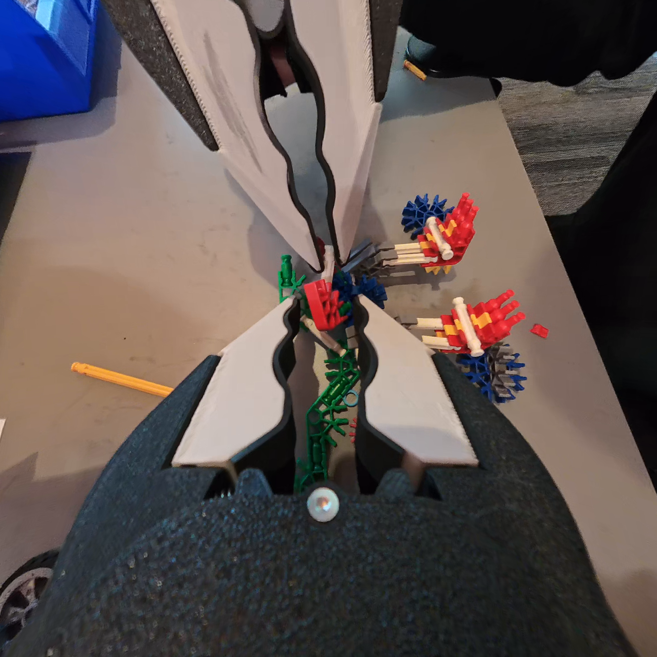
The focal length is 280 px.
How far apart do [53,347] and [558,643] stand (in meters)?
0.25

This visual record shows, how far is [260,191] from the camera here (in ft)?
0.36

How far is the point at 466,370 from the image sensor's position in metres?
0.16

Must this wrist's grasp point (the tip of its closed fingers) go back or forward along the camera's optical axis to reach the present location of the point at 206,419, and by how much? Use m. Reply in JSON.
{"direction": "back", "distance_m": 0.080}

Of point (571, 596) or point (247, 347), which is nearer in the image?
point (571, 596)

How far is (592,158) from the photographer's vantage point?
43.85 inches

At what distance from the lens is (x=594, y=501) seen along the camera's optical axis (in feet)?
0.49

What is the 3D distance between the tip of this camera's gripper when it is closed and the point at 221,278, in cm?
8.2

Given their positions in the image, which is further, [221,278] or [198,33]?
[221,278]

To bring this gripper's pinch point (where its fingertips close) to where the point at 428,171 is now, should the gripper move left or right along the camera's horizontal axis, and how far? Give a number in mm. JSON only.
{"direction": "right", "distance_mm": 77}

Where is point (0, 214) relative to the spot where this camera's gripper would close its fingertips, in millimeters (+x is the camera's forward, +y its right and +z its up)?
(49, -239, 67)

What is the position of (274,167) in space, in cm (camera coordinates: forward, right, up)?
(10.6, -2.1, 6.2)

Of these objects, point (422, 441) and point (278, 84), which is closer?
point (422, 441)

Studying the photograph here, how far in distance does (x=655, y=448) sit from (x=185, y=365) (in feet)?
0.94

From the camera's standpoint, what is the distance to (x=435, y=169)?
8.30 inches

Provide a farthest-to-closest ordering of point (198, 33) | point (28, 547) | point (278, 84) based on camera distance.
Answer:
point (28, 547)
point (278, 84)
point (198, 33)

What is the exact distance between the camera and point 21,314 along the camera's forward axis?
0.18m

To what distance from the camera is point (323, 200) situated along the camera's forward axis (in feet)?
0.67

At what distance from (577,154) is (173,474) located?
1665 millimetres

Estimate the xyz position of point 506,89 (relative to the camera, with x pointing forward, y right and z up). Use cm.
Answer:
(123.1, 79.6, 106.9)

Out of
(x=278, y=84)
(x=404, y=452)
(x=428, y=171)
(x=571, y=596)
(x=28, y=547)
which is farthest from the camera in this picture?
(x=428, y=171)

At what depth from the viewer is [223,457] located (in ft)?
0.21

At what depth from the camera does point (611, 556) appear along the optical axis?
141mm

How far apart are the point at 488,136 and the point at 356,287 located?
0.619 ft

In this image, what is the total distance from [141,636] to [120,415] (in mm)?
158

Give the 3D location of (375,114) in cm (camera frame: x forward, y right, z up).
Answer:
(10.2, 1.7, 7.9)

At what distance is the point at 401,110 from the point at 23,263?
0.30 m
